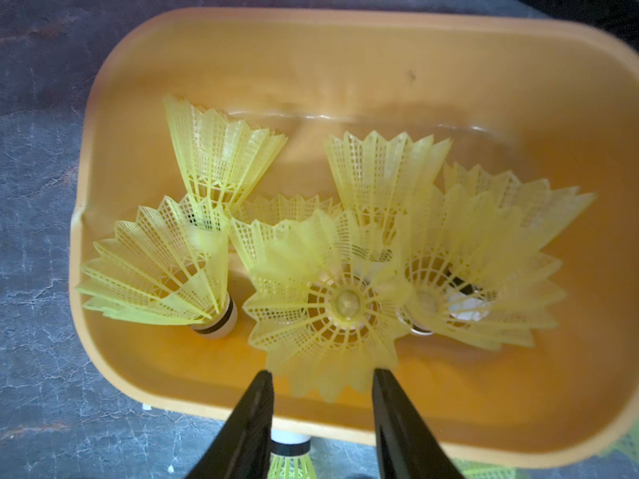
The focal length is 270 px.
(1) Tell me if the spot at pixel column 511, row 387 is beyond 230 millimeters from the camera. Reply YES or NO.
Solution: NO
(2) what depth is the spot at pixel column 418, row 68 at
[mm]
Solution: 130 millimeters
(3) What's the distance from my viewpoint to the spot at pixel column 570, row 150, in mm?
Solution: 133 millimeters
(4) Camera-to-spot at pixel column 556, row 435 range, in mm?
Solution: 109 millimeters
